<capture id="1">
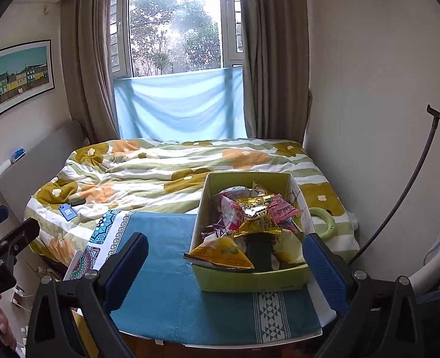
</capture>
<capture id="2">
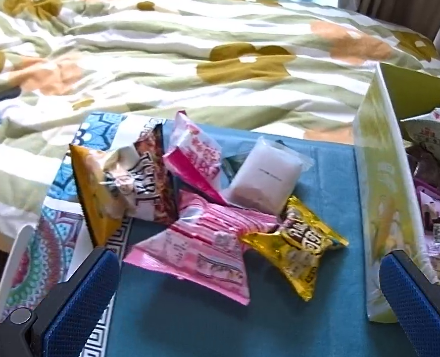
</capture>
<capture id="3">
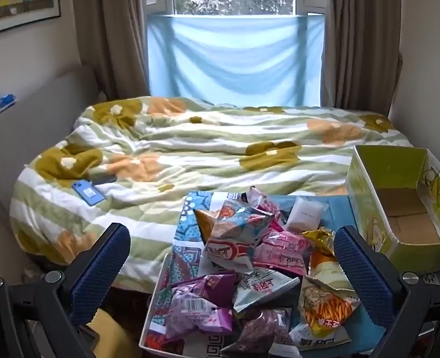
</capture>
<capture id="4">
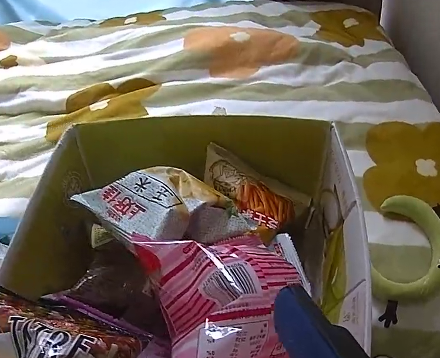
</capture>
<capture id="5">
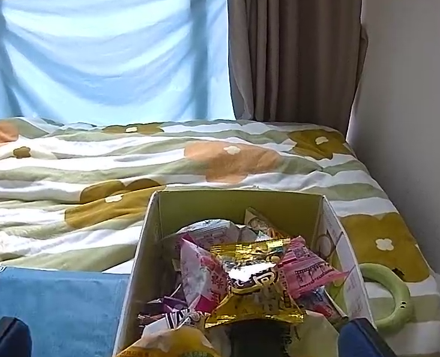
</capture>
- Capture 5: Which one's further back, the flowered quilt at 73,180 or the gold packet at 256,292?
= flowered quilt
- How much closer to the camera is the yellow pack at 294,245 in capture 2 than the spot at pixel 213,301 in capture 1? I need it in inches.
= 1.9
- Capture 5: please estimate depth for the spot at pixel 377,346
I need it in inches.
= 3.7
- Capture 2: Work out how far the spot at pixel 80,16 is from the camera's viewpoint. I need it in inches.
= 38.7
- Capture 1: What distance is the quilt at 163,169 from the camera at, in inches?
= 44.0
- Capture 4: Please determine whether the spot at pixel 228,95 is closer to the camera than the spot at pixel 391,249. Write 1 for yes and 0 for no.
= 0
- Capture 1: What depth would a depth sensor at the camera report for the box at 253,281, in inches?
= 11.9
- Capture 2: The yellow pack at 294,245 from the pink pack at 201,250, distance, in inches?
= 3.7
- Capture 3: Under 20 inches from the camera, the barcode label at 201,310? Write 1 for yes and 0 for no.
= 1
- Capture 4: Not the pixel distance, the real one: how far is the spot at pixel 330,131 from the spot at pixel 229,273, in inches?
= 7.0
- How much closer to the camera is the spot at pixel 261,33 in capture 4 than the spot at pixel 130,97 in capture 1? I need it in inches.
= 22.6
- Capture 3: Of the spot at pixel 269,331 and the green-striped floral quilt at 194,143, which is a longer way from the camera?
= green-striped floral quilt at 194,143
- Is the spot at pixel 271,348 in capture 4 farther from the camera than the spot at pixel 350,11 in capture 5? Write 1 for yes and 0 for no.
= 0
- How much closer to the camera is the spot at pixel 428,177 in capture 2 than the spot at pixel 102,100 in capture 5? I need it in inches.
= 50.6
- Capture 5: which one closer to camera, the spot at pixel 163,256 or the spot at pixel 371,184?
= spot at pixel 163,256
